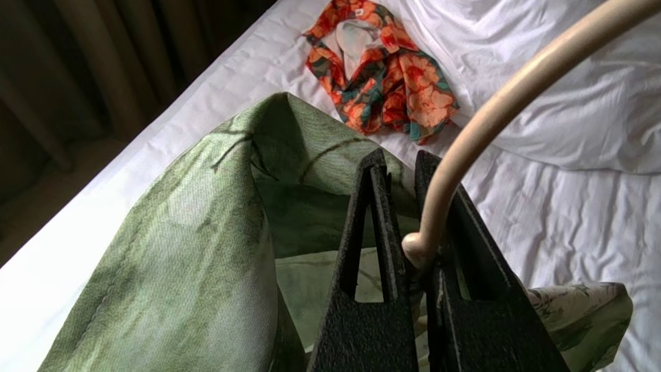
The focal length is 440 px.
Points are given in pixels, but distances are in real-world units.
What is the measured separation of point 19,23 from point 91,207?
97.4 cm

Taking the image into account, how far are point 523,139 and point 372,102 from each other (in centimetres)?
32.9

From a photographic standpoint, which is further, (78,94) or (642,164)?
(78,94)

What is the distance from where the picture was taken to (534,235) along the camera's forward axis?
83.0 cm

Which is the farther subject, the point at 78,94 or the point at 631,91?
the point at 78,94

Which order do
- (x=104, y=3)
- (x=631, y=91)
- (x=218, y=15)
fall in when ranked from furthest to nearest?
(x=218, y=15) > (x=104, y=3) > (x=631, y=91)

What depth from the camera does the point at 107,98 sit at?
1607 millimetres

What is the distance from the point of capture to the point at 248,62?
1.087 m

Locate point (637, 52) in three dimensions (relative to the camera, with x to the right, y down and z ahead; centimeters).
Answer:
(59.4, -25.9, 80.0)

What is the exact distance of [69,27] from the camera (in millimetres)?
1475

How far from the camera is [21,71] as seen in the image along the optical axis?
154.3 cm

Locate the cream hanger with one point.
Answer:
(547,62)

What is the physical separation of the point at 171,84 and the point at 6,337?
1.195m

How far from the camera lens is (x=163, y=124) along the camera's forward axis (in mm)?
992

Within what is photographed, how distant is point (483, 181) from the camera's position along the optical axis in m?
0.908

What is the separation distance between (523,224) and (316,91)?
0.545 m

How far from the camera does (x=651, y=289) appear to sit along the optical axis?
0.762 metres

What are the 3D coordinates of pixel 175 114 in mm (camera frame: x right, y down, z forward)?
(-338, -157, 1001)
